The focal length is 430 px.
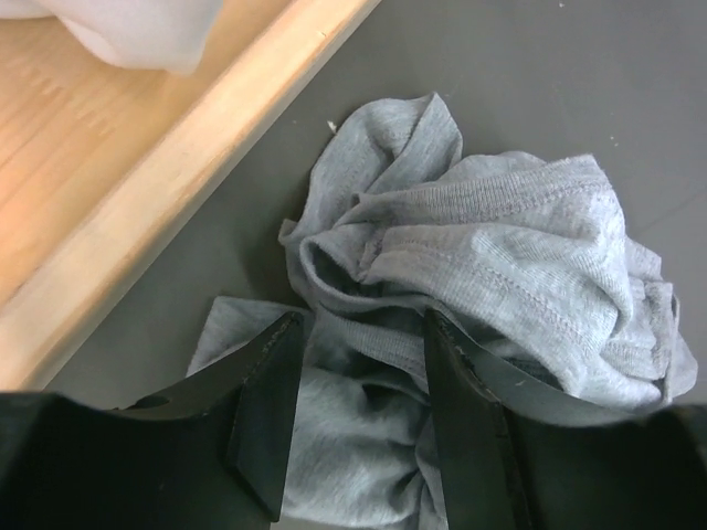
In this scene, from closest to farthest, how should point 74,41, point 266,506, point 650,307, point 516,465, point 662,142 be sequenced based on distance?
point 516,465
point 266,506
point 74,41
point 650,307
point 662,142

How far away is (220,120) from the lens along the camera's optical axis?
0.124m

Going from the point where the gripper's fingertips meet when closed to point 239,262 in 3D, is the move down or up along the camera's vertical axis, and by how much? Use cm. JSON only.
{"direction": "up", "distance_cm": 2.1}

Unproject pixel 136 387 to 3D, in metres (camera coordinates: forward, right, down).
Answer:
(0.158, -0.082, 0.045)

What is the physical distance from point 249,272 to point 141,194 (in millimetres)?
66

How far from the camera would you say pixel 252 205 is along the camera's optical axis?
0.583 feet

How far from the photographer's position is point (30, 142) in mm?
144

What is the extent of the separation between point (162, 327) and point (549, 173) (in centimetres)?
14.8

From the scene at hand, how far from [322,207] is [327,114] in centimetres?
4.5

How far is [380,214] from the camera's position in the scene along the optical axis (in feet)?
0.536

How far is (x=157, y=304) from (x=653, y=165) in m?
0.301

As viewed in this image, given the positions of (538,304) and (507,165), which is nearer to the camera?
(538,304)

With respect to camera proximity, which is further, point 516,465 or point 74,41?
point 74,41

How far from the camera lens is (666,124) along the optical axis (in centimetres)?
28.3

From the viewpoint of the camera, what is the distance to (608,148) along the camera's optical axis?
0.260m

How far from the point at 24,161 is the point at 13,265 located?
1.38 inches

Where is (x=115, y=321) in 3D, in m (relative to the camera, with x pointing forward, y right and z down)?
(0.157, -0.089, 0.021)

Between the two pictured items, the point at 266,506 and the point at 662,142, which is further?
the point at 662,142

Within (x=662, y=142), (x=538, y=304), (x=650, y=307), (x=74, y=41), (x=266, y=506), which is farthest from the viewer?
(x=662, y=142)

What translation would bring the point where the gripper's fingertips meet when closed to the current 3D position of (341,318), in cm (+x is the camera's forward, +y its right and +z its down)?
(0.4, -0.7, 0.0)

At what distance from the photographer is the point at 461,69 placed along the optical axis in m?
0.221

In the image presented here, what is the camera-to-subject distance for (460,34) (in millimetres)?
222

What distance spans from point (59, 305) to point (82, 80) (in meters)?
0.090

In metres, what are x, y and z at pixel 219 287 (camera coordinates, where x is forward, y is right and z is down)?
(0.171, -0.056, 0.009)

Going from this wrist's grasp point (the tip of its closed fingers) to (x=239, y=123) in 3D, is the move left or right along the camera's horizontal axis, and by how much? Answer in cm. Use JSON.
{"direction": "left", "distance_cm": 3.6}

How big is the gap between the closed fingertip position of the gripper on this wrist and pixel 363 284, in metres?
0.013

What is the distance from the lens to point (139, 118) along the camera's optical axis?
15.7cm
